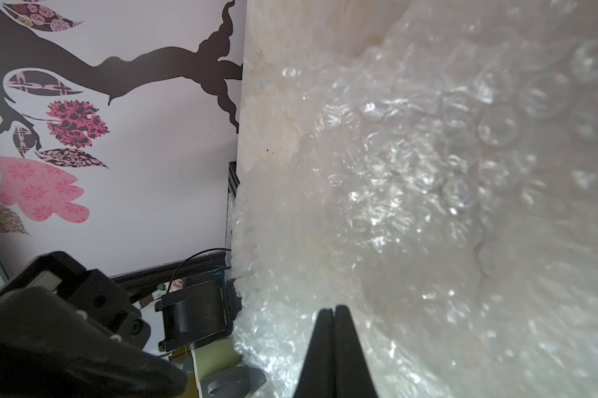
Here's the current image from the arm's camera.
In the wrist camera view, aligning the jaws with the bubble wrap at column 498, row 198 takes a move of 0.083 meters to the right and 0.014 meters up.
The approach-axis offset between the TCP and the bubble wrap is 0.056 meters.
